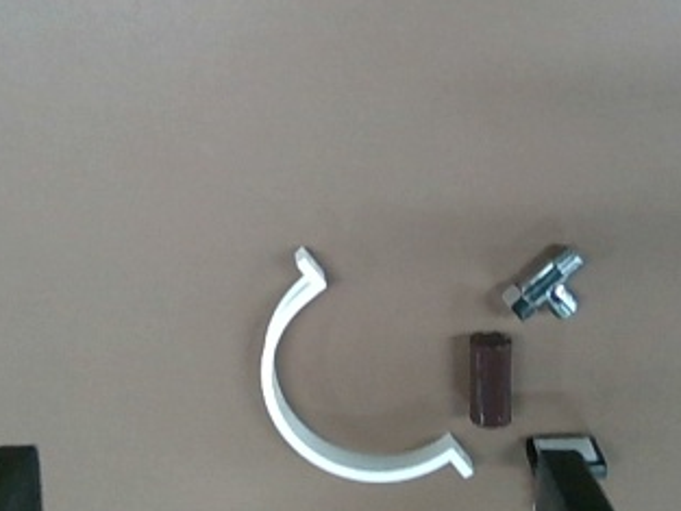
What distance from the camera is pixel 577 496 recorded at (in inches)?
5.31

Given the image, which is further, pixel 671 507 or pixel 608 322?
pixel 671 507

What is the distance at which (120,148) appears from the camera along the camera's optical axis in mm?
565

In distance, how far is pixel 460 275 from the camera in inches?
23.28

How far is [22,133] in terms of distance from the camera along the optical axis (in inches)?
22.09

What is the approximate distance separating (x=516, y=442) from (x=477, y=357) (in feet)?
0.276

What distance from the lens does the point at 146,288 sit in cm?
59.3

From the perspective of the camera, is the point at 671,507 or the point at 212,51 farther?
the point at 671,507

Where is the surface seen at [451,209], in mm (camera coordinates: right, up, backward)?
(76, 32, -578)

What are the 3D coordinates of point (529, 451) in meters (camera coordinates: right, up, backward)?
(0.138, -0.141, -0.626)

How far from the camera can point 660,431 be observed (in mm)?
626

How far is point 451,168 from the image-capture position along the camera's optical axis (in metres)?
0.570

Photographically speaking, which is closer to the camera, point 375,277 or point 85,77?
point 85,77

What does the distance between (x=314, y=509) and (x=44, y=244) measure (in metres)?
0.275

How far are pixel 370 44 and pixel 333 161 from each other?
0.082 m

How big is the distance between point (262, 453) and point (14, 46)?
1.092 feet

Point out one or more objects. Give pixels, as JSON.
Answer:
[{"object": "white half-ring clamp", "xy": [305, 440]}]

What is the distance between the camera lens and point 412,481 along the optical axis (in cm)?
63.5
